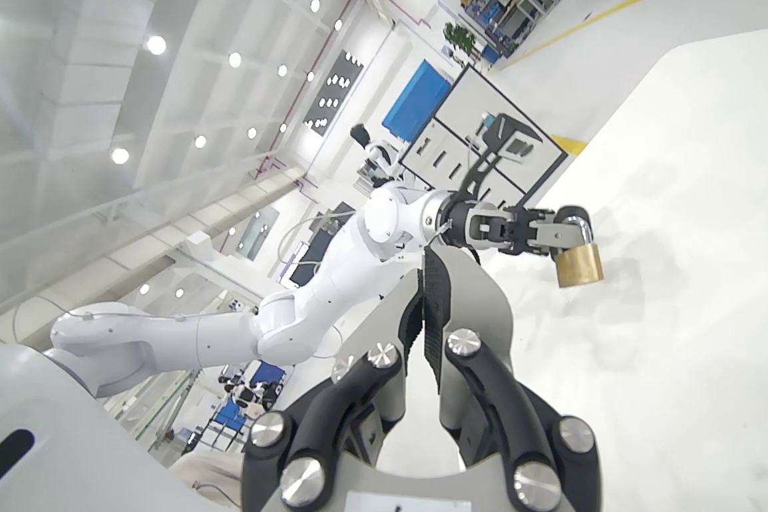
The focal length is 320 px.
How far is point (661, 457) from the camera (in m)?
0.216
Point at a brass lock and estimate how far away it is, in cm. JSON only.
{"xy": [578, 267], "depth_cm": 31.4}
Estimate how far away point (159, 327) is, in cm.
51.9
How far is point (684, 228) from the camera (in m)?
0.305
